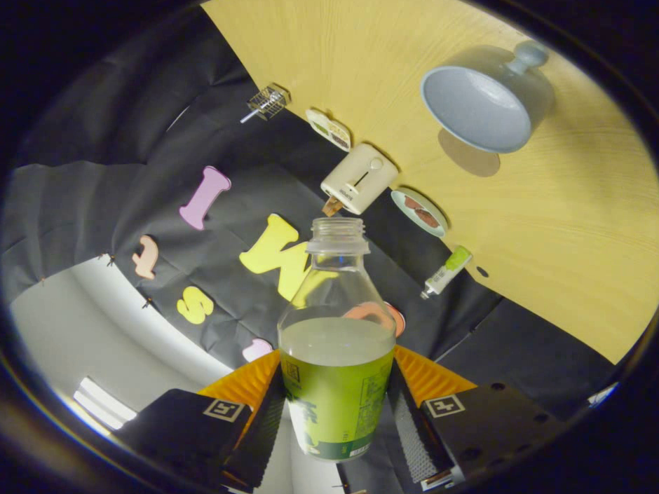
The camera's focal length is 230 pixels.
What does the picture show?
A fisheye view shows a gripper holding an open bottle of pale liquid near a light wooden table with a grey-blue bowl, a cream toaster-like object and other small items, with colourful letters on a black backdrop.
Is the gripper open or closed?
It is closed around an object.
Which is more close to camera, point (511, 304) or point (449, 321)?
point (511, 304)
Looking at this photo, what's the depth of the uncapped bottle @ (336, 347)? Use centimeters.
9.1 cm
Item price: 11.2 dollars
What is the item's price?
The price is 11.2 dollars.
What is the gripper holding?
A clear plastic bottle with a green label
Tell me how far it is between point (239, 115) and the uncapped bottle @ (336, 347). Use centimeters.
101.8 cm
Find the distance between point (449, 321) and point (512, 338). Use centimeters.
34.7 cm
